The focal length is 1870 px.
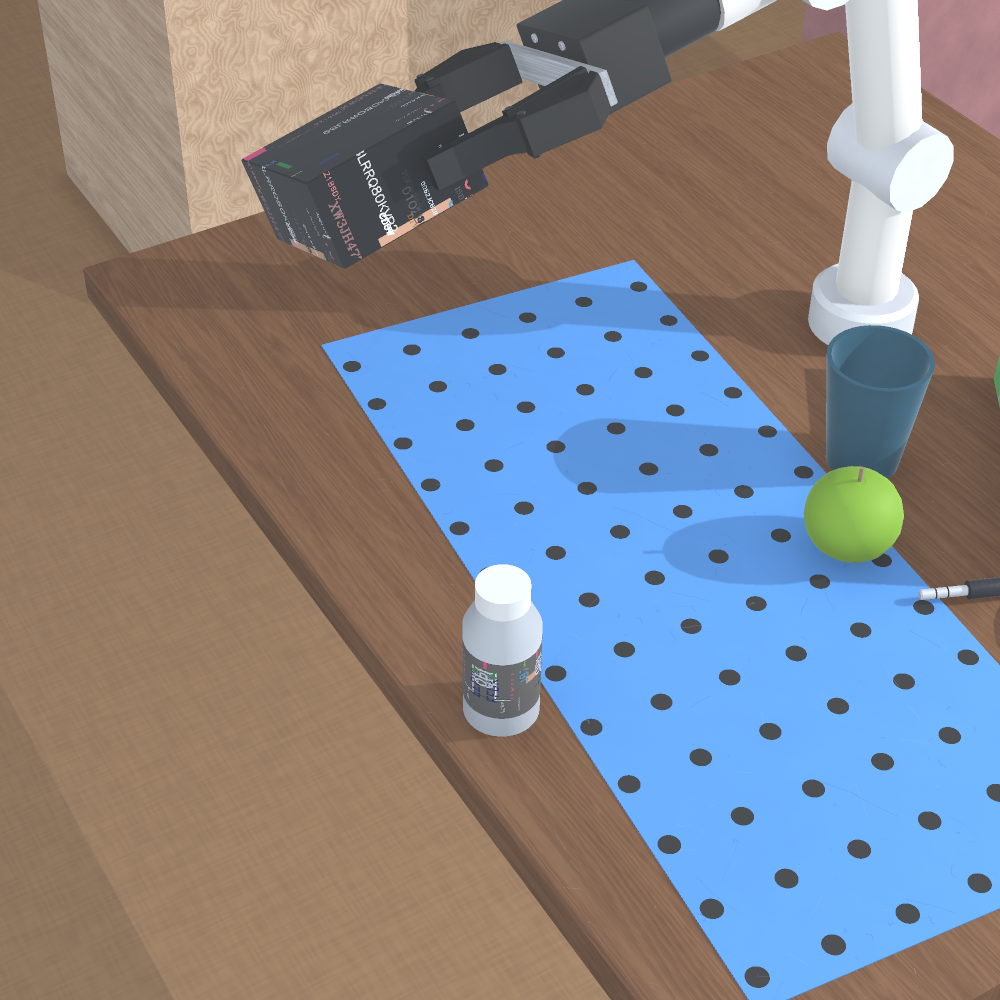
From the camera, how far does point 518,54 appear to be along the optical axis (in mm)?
1032

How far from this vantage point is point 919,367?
1.177 metres

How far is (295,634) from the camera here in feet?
7.244

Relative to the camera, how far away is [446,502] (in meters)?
1.184

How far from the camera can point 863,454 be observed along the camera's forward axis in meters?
1.181

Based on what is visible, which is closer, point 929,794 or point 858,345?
point 929,794

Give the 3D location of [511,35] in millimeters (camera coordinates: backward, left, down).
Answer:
(-2563, -16, -636)

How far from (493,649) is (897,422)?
0.325 meters

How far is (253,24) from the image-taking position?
7.663 feet

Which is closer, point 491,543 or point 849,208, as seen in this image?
point 491,543

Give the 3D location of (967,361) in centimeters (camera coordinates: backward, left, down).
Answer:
(-129.7, -32.4, -9.6)

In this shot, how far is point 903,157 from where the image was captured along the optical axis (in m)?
1.189

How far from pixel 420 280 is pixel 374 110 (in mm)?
385

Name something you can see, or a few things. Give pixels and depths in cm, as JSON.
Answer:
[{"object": "bottle", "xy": [502, 653], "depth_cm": 99.7}, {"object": "cup", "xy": [869, 411], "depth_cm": 115.2}]

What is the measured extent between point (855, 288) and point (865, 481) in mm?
210

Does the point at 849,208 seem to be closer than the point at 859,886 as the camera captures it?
No

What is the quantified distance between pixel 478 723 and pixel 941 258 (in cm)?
57.2

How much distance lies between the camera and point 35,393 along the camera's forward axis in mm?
2535
